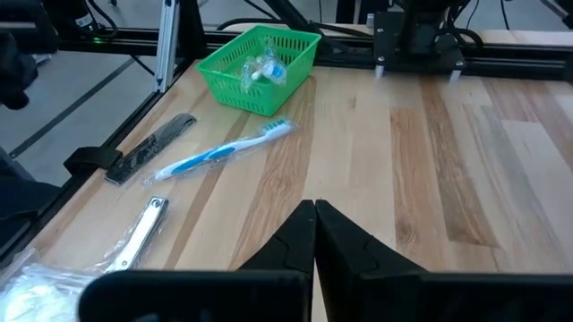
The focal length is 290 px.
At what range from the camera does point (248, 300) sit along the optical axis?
35 mm

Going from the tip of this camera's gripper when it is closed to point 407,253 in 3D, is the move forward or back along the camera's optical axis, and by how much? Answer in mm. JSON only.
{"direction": "forward", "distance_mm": 130}

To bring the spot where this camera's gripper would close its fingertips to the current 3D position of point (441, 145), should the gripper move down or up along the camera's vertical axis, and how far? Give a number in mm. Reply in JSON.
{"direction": "up", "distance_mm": 37}

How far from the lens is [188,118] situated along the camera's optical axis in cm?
37.8

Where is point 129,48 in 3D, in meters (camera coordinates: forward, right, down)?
(0.531, -0.288, -0.208)

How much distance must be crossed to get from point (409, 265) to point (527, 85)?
18.95 inches

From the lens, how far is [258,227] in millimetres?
262

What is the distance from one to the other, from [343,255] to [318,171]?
24.3 centimetres

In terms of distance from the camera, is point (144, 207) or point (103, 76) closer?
point (144, 207)

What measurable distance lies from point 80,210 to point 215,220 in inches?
5.39

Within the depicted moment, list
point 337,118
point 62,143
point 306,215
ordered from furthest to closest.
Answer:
point 62,143 → point 337,118 → point 306,215

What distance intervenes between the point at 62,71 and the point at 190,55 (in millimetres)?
2407

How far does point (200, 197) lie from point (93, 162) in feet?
0.445

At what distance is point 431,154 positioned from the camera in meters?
0.319

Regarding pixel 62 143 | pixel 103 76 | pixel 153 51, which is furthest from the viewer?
pixel 103 76

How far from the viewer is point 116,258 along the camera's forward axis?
24.5 centimetres

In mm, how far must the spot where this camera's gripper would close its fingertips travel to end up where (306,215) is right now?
21

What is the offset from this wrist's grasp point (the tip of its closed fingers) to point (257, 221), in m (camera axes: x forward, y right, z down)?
(0.158, -0.037, 0.036)

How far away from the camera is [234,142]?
1.089ft

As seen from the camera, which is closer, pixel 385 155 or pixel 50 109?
pixel 385 155

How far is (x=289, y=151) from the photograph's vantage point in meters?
0.330

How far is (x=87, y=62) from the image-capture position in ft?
7.673

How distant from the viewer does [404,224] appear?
0.259 metres

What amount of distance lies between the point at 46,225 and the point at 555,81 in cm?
64.2

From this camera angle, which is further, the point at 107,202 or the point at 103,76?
the point at 103,76

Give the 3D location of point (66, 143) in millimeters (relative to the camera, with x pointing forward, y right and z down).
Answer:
(1628, -1236, -104)

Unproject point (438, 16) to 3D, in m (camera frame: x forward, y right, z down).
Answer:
(0.392, 0.206, -0.197)
